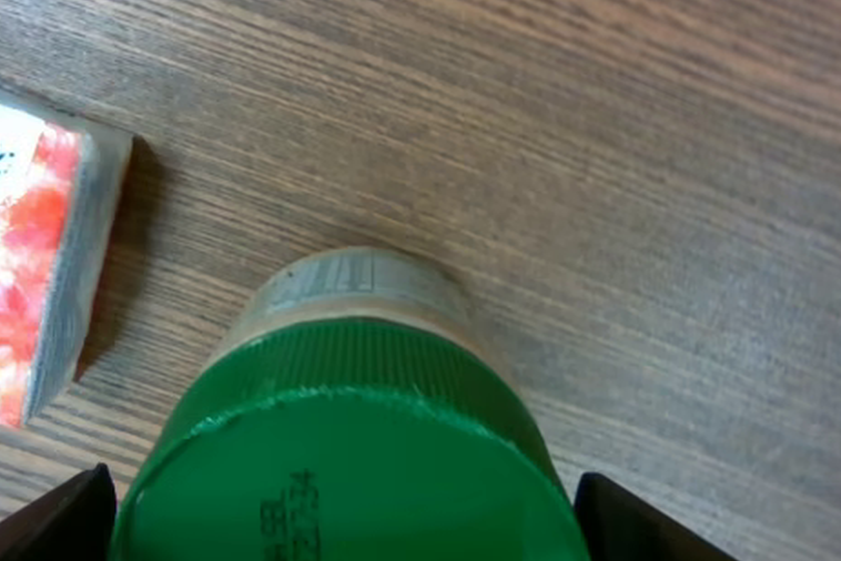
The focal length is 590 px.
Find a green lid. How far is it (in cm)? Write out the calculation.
Position in the image: (344, 489)
Edge pixels: (144, 465), (550, 465)
Size in the image = 550 − 144 = 406 px
True size ≈ 5.2 cm
Distance = focal length × true size ÷ size in the image = 590 × 5.2 ÷ 406 = 7.6 cm
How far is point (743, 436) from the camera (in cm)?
15.9
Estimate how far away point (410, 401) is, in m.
0.07
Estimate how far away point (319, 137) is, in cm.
14.4
